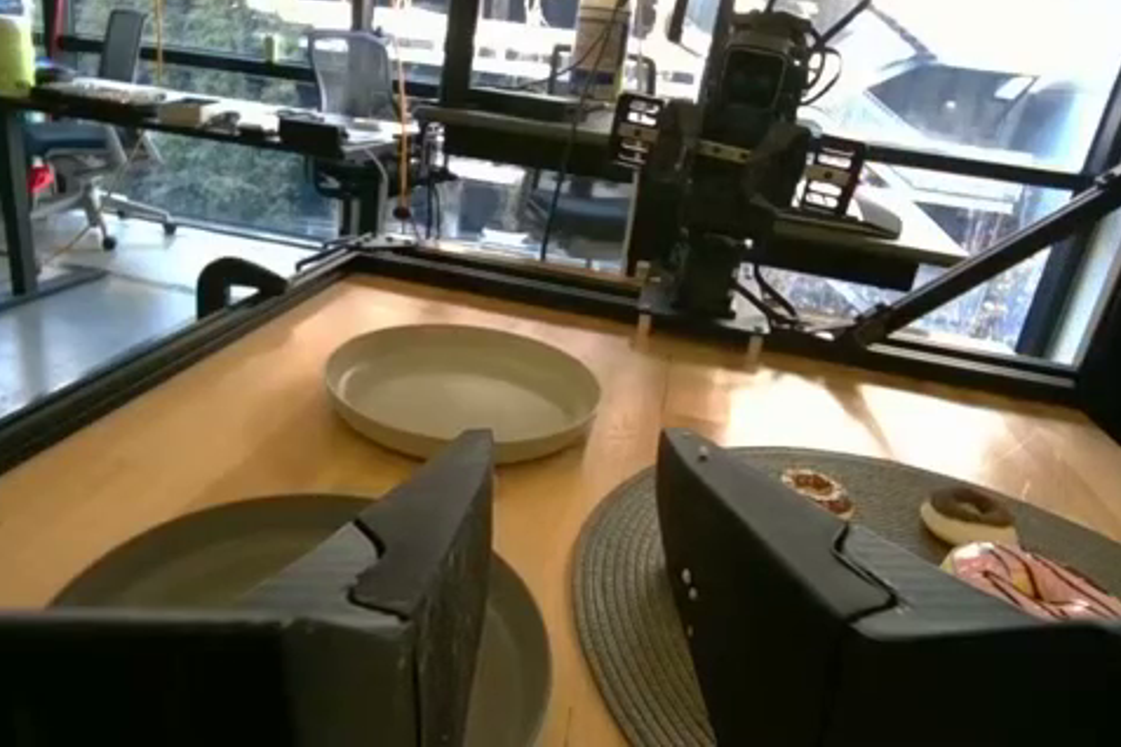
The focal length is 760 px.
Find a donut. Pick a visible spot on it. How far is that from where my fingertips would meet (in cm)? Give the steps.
Where the fingertips would meet: at (583, 465), depth ≈ 11.0 cm
Donut: at (967, 520), depth ≈ 43.4 cm
Forward = object depth − fingertip depth = 43.4 − 11.0 = 32.4 cm
Right of the fingertips ≈ 25.1 cm
Down from the fingertips ≈ 8.9 cm
Straight-line distance = √(forward² + right² + down²) = √(32.4² + 25.1² + 8.9²) = 41.9 cm
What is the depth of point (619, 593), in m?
0.37
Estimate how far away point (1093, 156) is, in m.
2.69
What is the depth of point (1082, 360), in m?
0.67
